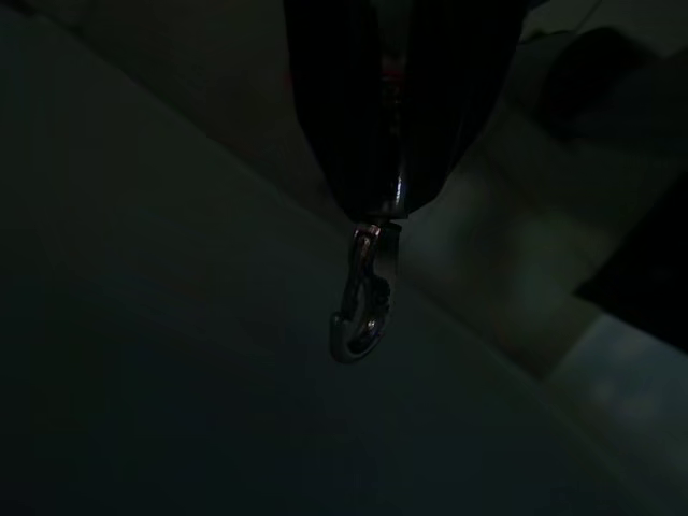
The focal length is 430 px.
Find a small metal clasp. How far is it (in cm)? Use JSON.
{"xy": [364, 305], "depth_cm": 9.9}
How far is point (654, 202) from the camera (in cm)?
84.9
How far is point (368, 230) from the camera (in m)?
0.097
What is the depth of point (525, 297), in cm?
87.3
